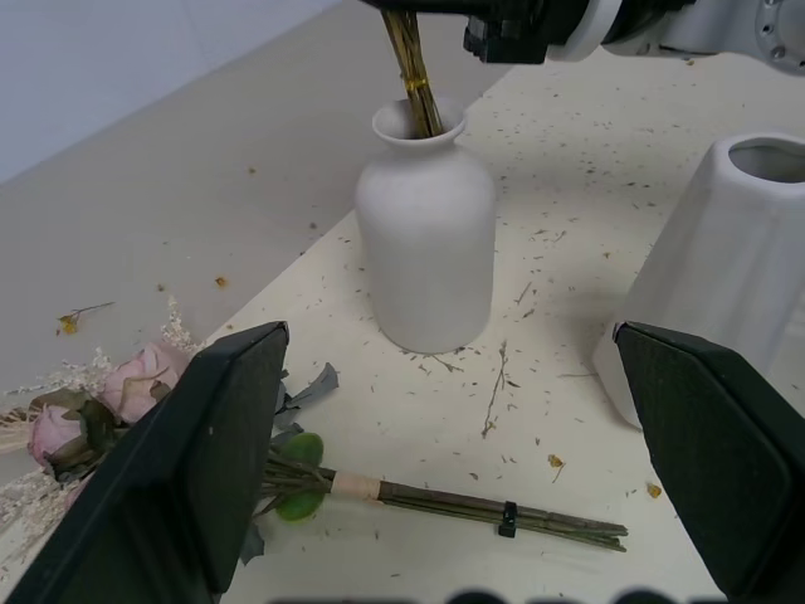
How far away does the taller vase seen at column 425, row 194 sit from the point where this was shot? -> 0.229m.
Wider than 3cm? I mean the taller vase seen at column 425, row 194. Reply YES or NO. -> YES.
